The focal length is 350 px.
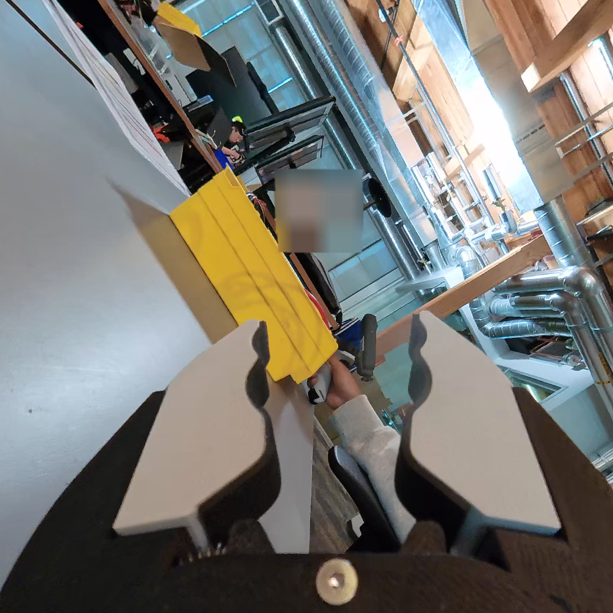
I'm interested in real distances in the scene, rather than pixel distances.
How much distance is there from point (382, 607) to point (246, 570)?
2.0cm

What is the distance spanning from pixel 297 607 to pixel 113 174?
42.9 cm

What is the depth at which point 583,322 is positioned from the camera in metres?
2.44

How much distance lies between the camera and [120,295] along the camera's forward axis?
24.5 centimetres

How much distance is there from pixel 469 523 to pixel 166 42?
3087 mm

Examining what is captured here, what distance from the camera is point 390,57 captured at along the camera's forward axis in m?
4.93

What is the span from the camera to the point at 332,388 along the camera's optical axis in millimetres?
593

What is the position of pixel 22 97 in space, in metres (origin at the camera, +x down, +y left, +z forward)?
(-0.150, 0.207, 0.305)

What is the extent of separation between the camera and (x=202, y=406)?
3.40 inches

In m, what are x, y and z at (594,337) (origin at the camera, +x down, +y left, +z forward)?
(0.258, -2.229, 2.432)

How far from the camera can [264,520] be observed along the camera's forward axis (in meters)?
0.23

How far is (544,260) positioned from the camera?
125.06 inches

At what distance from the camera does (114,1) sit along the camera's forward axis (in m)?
2.32

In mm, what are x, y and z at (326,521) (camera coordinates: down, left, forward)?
(1689, -165, 2506)

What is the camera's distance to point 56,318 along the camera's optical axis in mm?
176

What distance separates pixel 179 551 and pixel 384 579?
0.04m

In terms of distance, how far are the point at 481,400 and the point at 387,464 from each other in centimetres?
41.4

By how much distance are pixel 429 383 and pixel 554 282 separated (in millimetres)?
3038
